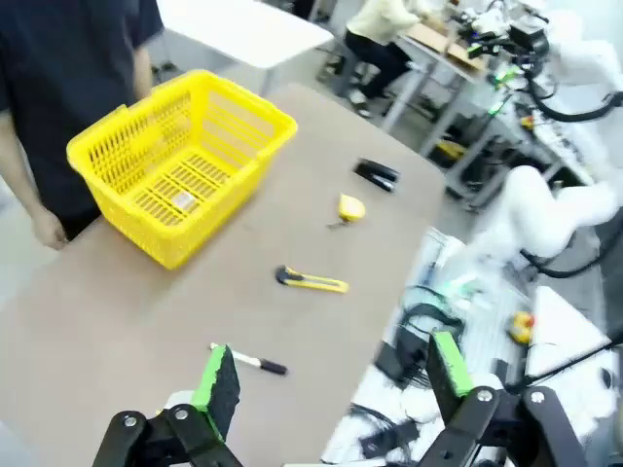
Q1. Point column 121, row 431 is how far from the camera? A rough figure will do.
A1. 3 inches

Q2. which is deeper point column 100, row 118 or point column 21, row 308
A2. Point column 100, row 118

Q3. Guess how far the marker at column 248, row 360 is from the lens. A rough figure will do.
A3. 22 inches

